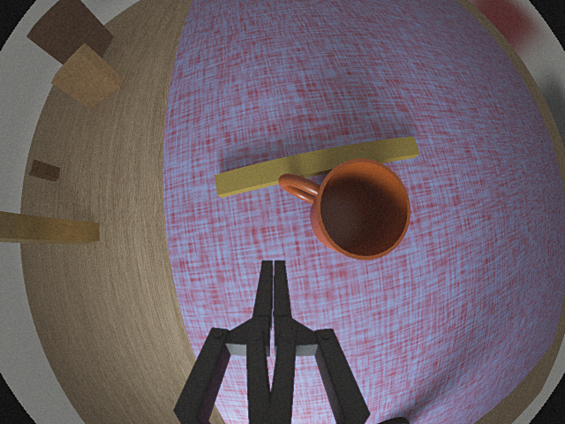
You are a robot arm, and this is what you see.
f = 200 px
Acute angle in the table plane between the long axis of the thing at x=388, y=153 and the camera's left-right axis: 12 degrees
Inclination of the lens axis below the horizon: 83 degrees
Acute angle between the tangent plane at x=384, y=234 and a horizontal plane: 90 degrees
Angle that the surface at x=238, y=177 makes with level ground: 0 degrees
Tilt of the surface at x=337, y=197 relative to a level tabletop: 0 degrees
